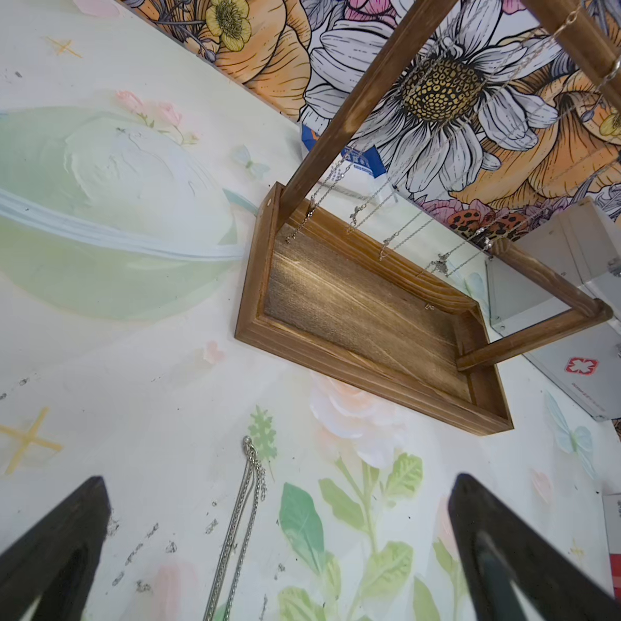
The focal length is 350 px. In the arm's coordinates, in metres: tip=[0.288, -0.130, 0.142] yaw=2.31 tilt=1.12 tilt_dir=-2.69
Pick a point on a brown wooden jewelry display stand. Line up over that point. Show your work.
Brown wooden jewelry display stand: pixel (358, 315)
Spot straight below the gripper: (161, 519)
Offset right in the image ~ 0.171 m
Offset up in the image ~ 0.174 m
Image right, in the arm's axes = (cos(yaw), sin(yaw)) = (cos(2.31), sin(2.31)) = (-0.674, 0.739)
Image up, in the arm's axes = (-sin(yaw), cos(yaw)) = (-0.739, -0.674)
Move = offset right * image right + offset up * image up = 0.171 * (-0.674, 0.739) + 0.174 * (-0.739, -0.674) = (-0.244, 0.009) m
New position = tip + move = (0.288, -0.130) + (-0.244, 0.009) = (0.044, -0.121) m
Distance to move = sqrt((-0.244)**2 + 0.009**2) = 0.244 m
Already lined up (within 0.02 m)? 0.244 >= 0.02, so no
